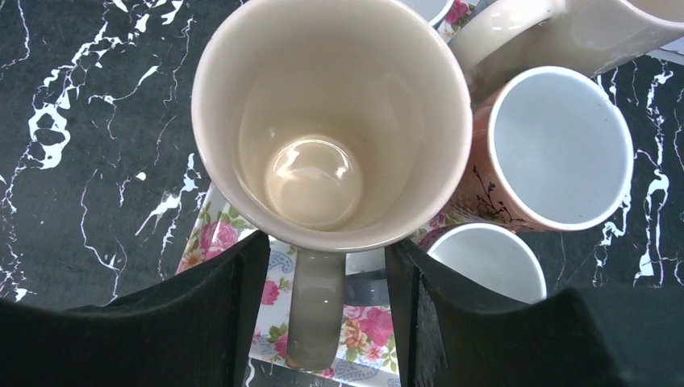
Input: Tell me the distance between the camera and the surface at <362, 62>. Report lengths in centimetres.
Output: 13.9
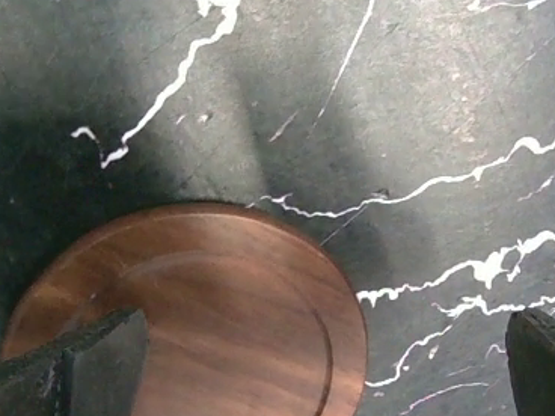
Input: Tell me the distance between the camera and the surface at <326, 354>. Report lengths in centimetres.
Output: 17.1
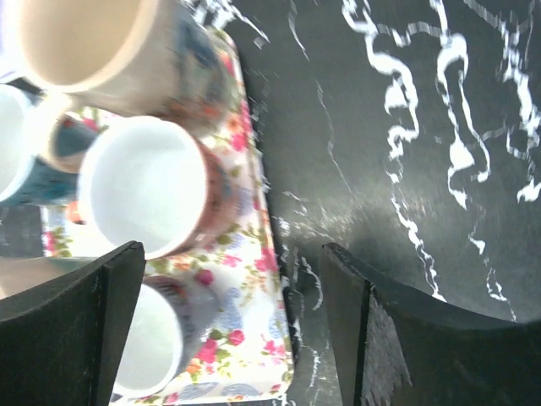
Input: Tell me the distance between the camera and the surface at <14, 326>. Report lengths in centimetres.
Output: 6.4
